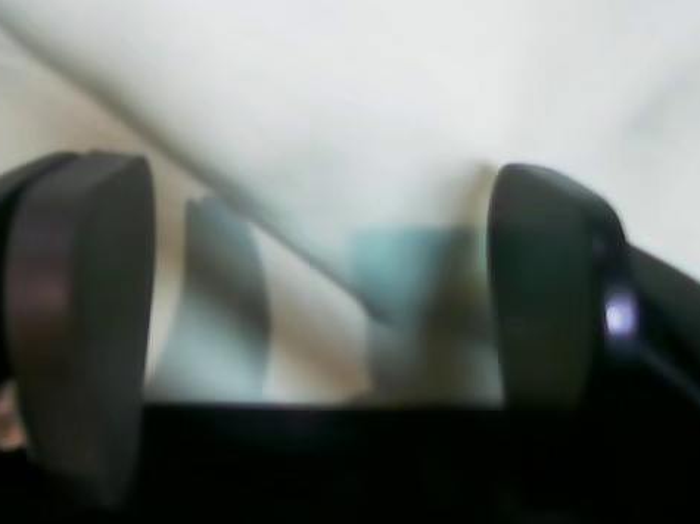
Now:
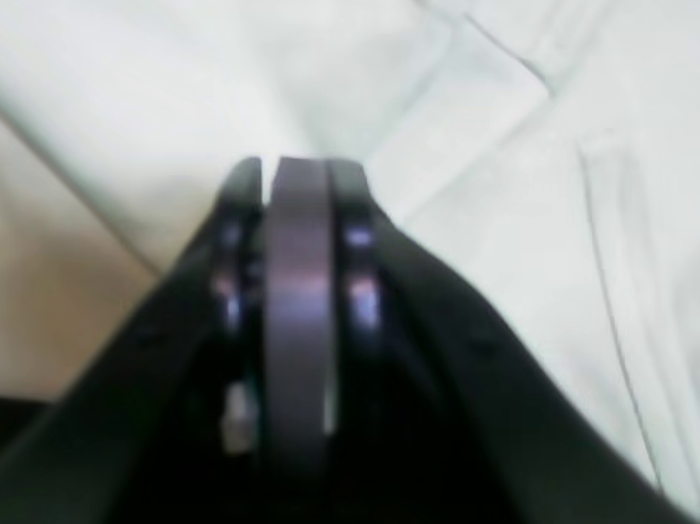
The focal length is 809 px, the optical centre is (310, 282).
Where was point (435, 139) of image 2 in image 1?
[627, 62]
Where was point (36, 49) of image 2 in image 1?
[148, 26]
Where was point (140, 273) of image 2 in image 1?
[297, 264]
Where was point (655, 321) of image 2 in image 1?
out of view
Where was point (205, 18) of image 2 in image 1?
out of view
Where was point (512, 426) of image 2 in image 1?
on the gripper
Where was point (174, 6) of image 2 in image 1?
out of view
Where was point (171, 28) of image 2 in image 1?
out of view
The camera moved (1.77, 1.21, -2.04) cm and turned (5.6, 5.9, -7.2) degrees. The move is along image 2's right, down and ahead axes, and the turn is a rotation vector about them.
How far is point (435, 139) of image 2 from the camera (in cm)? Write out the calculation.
Same point in image 1: (627, 62)
Lens distortion: small
With the camera's turn undone = (627, 62) rotated by (-5.6, -5.9, 7.2) degrees = (548, 185)
Shift in x = 548 - 435 = 113 px
Pixels from centre = 548 - 310 = 238 px
Depth = (focal length * move right - pixels from centre * move ahead) / shift = (809 * 1.77 - 238 * (-2.04)) / 113 = (1431.93 - (-485.52)) / 113 = 1917.45 / 113 = 17.0 cm
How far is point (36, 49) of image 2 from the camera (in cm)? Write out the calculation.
Same point in image 1: (148, 26)
Lens distortion: small
With the camera's turn undone = (148, 26) rotated by (-5.6, -5.9, 7.2) degrees = (94, 82)
Shift in x = 94 - 36 = 58 px
Pixels from centre = 94 - 310 = -216 px
Depth = (focal length * move right - pixels from centre * move ahead) / shift = (809 * 1.77 - (-216) * (-2.04)) / 58 = (1431.93 - 440.64) / 58 = 991.29 / 58 = 17.1 cm
